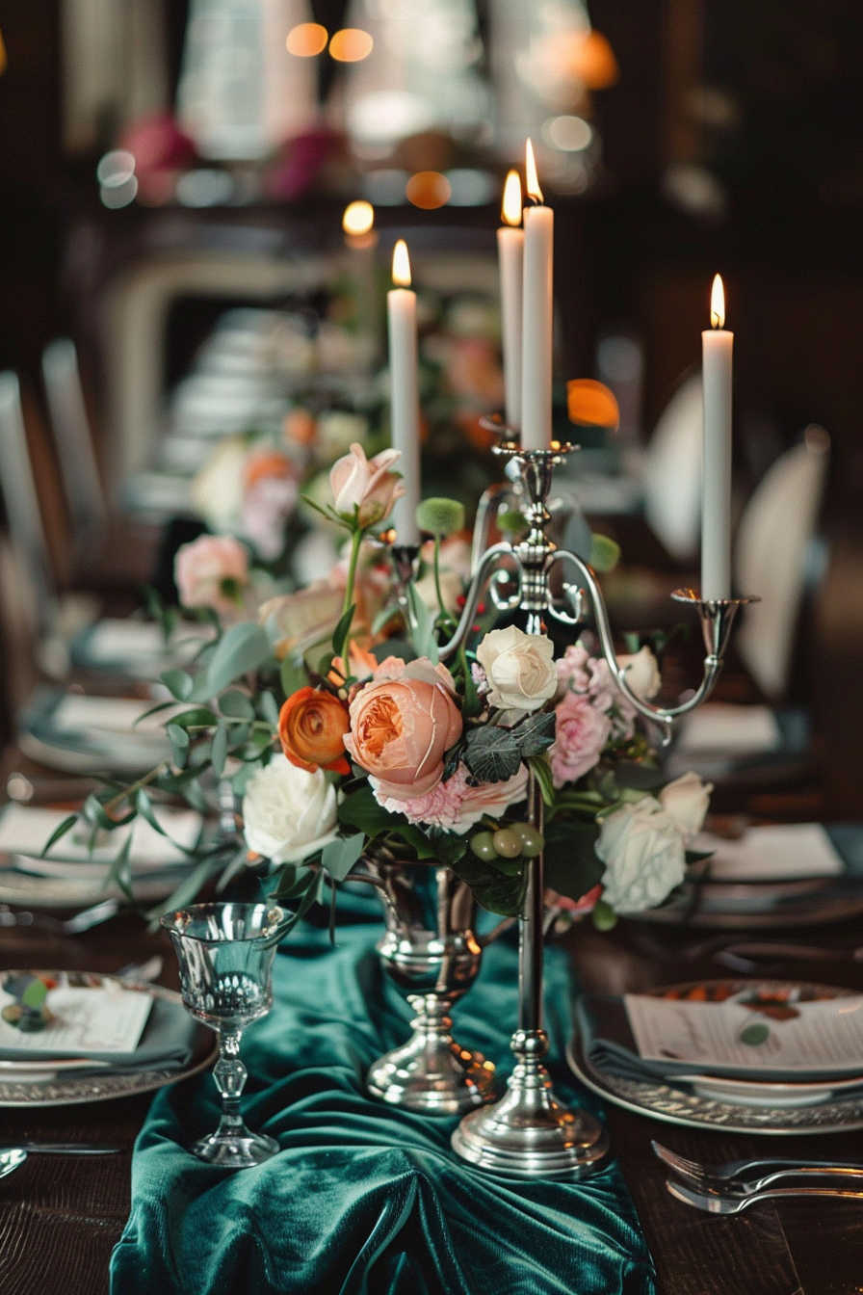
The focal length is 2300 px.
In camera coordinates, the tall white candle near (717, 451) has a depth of 130.9 cm.
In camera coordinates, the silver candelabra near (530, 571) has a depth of 137.7 cm.
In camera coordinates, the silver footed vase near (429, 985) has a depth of 145.7 cm.
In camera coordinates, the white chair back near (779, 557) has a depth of 319.9 cm.
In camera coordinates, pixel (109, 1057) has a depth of 146.8 cm.
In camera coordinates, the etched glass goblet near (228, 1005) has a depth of 135.5 cm.
